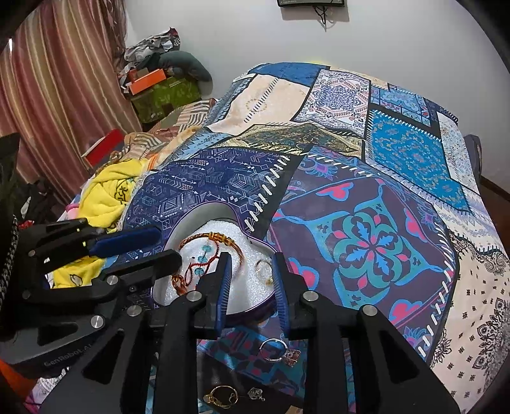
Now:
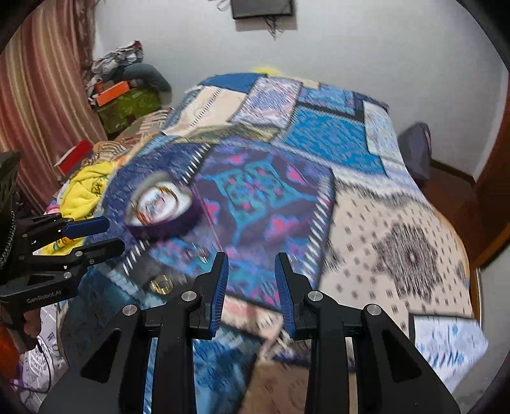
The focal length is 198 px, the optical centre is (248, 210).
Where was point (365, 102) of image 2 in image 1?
[438, 112]
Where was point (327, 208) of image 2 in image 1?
[450, 282]
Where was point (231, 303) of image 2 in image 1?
out of view
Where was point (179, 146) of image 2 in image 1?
[237, 153]
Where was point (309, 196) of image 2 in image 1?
[434, 265]
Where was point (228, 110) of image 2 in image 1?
[290, 106]
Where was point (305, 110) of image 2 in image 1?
[380, 114]
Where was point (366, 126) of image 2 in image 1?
[443, 143]
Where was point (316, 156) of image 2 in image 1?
[410, 183]
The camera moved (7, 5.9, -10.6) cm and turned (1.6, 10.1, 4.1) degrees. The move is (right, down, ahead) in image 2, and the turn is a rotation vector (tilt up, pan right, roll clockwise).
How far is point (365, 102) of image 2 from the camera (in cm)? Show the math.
Match in image 1: (438, 112)
Lens distortion: too large to triangulate
Estimated depth ≈ 52.4 cm
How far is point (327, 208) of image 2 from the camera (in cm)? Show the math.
Match in image 1: (450, 282)
Lens distortion: too large to triangulate
Estimated depth ≈ 23.0 cm
